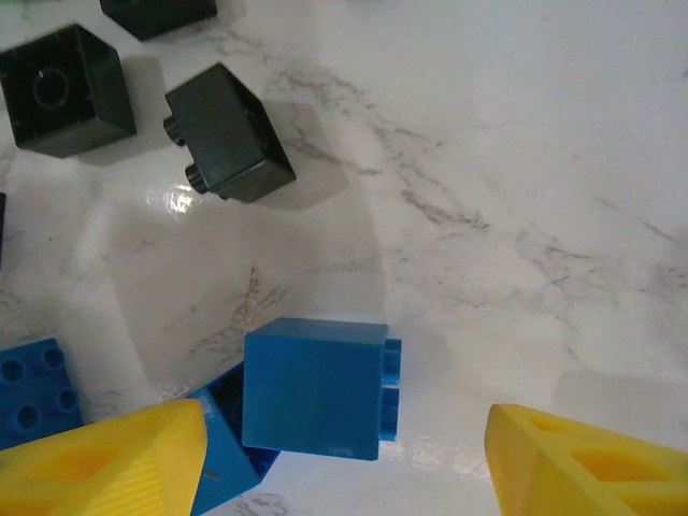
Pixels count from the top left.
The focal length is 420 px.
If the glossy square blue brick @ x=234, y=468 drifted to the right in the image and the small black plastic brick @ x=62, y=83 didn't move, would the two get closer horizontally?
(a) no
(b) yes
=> (a)
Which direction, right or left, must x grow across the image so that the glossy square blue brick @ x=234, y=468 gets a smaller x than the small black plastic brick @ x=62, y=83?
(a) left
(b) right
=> (a)
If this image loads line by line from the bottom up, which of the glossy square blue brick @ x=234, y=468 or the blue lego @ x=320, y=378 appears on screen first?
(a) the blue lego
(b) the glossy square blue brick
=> (b)
